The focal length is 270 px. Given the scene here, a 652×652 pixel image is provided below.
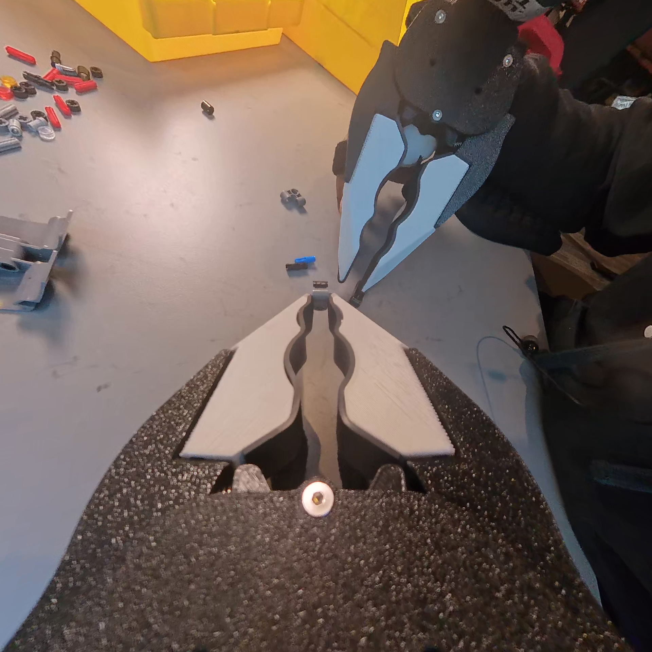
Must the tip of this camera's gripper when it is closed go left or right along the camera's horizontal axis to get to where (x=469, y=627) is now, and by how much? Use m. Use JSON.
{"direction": "right", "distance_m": 0.020}

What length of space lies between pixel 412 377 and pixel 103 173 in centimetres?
23.6

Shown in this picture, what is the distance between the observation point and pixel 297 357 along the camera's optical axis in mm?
103

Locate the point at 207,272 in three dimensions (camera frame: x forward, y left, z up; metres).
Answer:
(0.180, 0.077, 0.035)

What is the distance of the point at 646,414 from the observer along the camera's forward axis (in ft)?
0.572

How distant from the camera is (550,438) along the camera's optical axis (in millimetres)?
212

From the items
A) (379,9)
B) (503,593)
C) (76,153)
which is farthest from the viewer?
(379,9)

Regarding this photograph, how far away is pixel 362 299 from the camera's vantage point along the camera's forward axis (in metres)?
0.214

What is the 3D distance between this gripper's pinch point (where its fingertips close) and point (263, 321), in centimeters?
5.0

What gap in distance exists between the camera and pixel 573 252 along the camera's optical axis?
0.745 m

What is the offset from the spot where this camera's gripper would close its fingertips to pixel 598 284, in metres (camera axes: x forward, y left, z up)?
(0.321, -0.472, 0.057)

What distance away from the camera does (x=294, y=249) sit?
0.214 meters

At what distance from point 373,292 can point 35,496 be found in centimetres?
21.4

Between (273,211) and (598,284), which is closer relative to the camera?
(273,211)

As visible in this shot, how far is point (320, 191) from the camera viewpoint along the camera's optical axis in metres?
0.254

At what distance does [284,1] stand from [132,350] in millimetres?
391

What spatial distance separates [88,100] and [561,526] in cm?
45.8

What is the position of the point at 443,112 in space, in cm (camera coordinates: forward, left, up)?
(16.0, -6.8, 12.4)

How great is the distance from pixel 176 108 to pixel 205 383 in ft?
0.896

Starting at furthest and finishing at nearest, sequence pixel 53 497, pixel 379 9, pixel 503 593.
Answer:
pixel 379 9 > pixel 53 497 > pixel 503 593

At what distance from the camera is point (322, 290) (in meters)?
0.144

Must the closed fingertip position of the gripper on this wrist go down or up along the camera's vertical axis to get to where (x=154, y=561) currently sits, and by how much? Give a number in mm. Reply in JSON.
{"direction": "down", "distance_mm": 52}

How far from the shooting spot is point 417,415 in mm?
73

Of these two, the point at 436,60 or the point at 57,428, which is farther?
the point at 436,60

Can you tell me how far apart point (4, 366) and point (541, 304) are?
437 millimetres

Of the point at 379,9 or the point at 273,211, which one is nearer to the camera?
the point at 273,211

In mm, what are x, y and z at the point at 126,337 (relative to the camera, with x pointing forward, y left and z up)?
(147, 107, -6)
